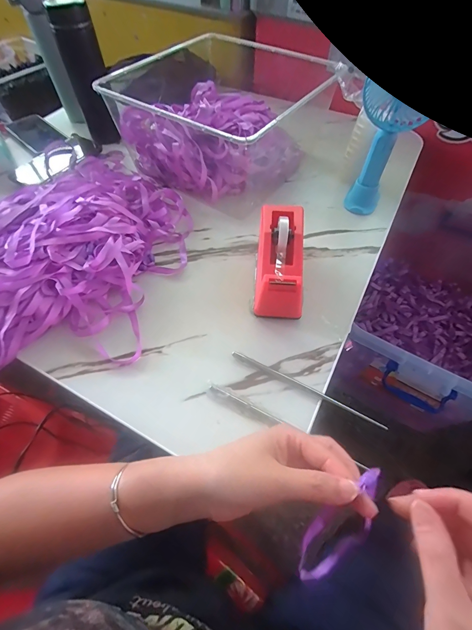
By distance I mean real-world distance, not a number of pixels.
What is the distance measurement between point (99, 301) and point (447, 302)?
0.759 metres

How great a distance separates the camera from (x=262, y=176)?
1.725ft

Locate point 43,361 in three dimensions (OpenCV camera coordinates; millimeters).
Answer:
(-231, 56, 372)

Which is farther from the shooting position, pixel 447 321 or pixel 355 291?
pixel 447 321

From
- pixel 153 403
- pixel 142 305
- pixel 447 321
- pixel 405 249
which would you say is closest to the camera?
pixel 153 403

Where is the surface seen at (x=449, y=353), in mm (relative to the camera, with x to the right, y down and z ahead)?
(447, 80, 646)

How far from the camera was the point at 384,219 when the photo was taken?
0.515 m

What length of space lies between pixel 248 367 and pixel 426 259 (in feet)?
2.375

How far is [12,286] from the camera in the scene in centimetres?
37.3

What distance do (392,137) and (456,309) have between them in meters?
0.489

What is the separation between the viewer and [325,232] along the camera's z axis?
0.497 m

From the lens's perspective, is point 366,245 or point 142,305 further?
point 366,245

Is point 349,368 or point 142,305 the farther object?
point 349,368

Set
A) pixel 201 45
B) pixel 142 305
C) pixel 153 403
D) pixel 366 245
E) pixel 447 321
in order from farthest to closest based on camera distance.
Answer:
pixel 447 321, pixel 201 45, pixel 366 245, pixel 142 305, pixel 153 403

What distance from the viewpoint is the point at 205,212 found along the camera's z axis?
20.50 inches

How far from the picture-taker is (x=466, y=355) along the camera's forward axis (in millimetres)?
653

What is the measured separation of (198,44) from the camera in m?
0.579

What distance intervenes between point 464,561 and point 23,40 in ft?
5.663

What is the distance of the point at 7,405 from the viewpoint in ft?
1.966

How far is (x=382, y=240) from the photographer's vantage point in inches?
19.09

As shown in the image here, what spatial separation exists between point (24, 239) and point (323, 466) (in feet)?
1.431

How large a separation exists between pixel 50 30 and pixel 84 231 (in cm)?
40.0

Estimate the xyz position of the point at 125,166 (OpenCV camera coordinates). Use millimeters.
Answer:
(-213, -288, 598)
